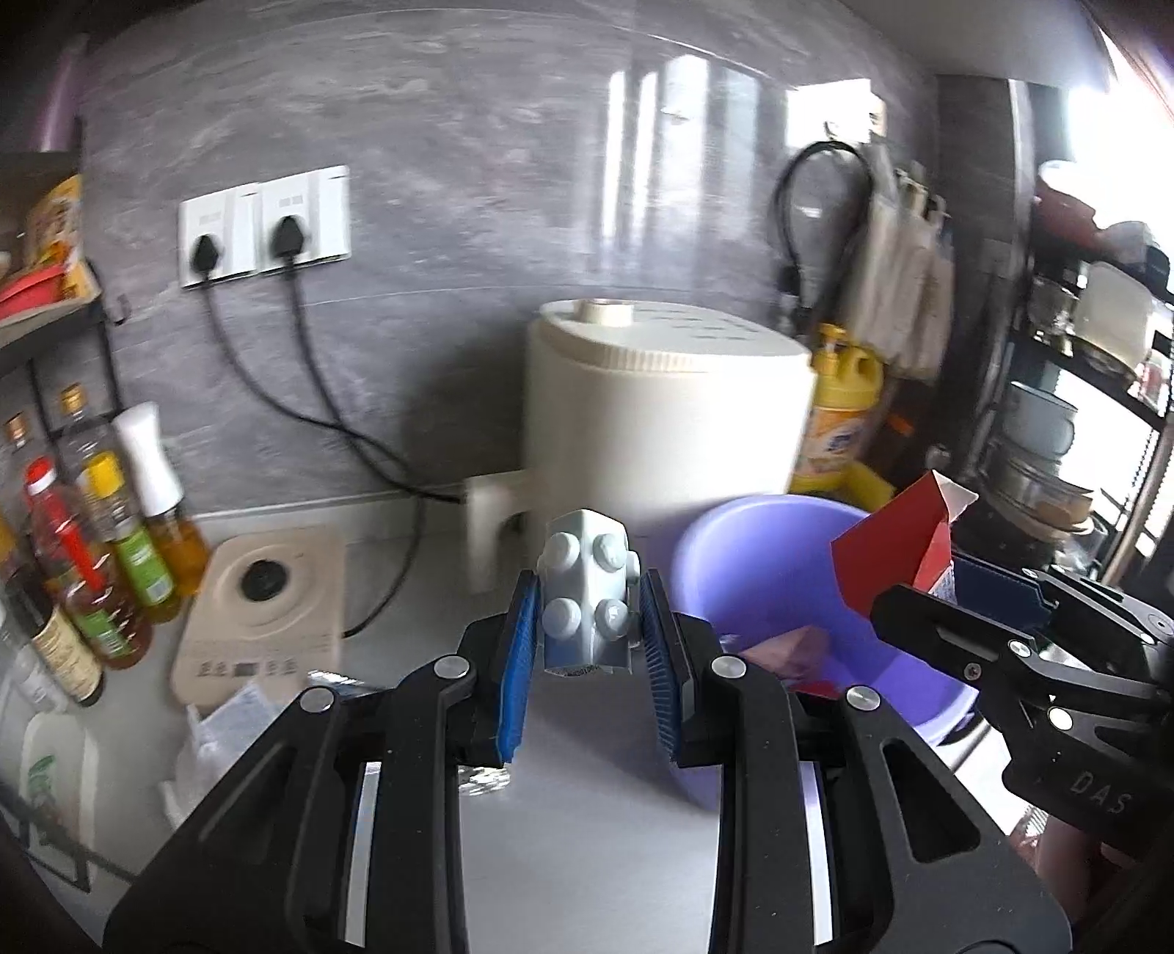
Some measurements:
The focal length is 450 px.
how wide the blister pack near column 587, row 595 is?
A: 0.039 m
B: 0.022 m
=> B
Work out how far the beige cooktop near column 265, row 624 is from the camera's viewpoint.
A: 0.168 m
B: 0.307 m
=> B
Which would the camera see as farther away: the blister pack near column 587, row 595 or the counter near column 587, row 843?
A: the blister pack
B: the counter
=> B
